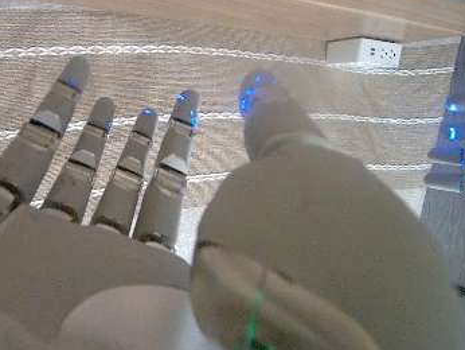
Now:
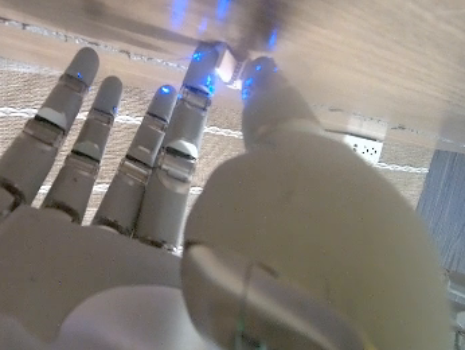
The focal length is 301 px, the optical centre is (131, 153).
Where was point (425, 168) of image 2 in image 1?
[451, 67]
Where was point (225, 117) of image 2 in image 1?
[232, 37]
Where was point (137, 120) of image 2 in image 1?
[144, 48]
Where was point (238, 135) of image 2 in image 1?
[248, 54]
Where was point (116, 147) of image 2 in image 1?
[126, 78]
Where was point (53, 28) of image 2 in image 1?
out of view
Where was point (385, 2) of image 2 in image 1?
out of view
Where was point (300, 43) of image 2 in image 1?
out of view
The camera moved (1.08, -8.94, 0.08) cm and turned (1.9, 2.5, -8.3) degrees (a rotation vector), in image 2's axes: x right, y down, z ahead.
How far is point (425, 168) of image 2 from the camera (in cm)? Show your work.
In image 1: (451, 67)
Lens distortion: small, but non-square pixels can throw off triangulation
Depth: about 76.2 cm
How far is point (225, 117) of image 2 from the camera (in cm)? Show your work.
In image 1: (232, 37)
Lens distortion: small, but non-square pixels can throw off triangulation
Depth: about 57.0 cm
